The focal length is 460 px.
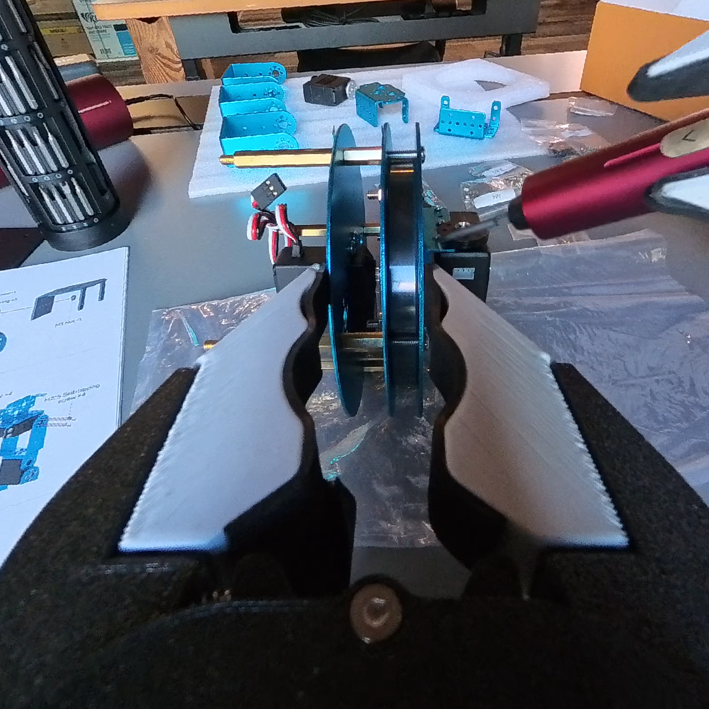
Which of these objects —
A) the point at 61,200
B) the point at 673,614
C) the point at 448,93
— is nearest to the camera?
the point at 673,614

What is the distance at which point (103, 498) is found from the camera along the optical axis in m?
0.07

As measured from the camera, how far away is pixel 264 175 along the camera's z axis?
0.39m

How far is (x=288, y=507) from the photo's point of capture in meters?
0.07

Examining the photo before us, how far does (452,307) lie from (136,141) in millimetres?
476

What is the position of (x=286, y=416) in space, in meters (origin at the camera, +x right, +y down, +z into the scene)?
(-0.012, 0.010, 0.083)

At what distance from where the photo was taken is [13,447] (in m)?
0.23

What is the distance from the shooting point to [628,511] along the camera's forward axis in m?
0.07

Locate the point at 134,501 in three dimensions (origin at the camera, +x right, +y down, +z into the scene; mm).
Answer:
(-32, 21, 72)

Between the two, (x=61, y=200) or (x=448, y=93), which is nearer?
(x=61, y=200)

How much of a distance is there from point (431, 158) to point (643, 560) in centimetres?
38.7

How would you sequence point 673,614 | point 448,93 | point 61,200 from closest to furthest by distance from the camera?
point 673,614 → point 61,200 → point 448,93

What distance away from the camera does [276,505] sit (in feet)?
0.23

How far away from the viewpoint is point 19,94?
10.51 inches

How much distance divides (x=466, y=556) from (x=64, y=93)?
1.172 ft

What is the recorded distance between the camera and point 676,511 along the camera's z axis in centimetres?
6.6

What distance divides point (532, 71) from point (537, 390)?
0.62m

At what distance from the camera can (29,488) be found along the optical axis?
0.21 m

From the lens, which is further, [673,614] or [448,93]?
[448,93]

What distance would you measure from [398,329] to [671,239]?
0.26m

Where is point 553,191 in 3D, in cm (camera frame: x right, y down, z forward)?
(5.4, -4.5, 11.8)

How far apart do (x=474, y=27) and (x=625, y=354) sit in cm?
122.6
